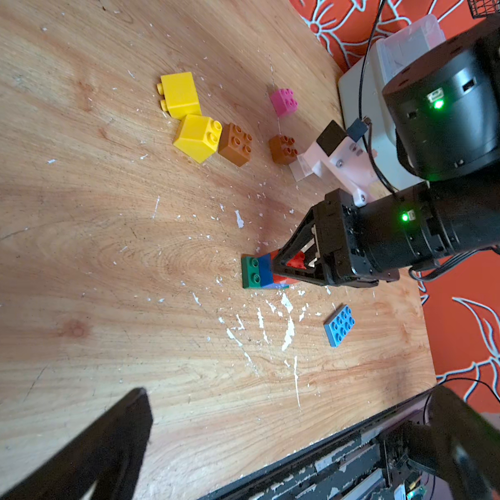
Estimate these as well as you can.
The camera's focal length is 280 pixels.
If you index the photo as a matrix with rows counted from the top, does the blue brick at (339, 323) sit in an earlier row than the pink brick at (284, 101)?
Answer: no
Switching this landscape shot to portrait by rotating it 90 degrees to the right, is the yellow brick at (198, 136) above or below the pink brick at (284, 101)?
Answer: above
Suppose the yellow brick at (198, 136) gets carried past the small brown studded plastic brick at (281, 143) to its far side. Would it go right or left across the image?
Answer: right
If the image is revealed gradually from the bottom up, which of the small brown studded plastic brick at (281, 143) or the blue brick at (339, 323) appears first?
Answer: the blue brick
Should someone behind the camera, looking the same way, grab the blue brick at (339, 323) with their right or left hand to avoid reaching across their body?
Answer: right
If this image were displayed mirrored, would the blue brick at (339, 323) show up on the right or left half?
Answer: left
